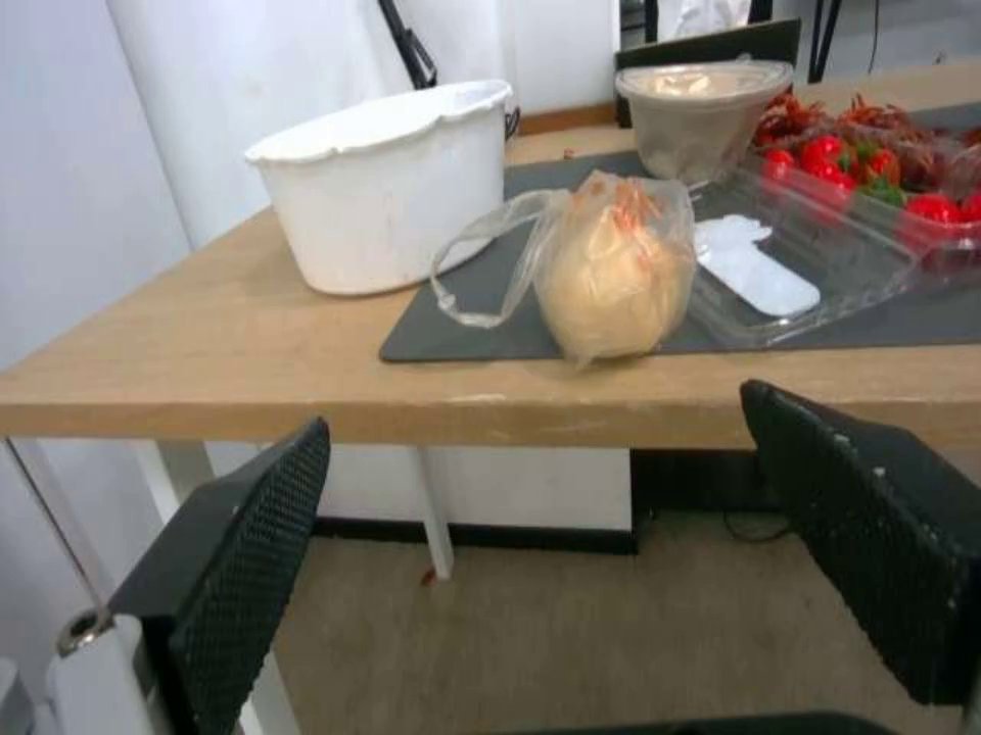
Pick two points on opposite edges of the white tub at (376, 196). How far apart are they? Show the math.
Physical size ≈ 18.4 cm
Edges: (283, 228), (503, 155)
Size in pixels = √((503 - 283)² + (228 - 155)²) = 232 px
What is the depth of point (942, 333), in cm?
23.3
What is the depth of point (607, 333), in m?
0.25
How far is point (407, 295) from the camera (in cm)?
38.7
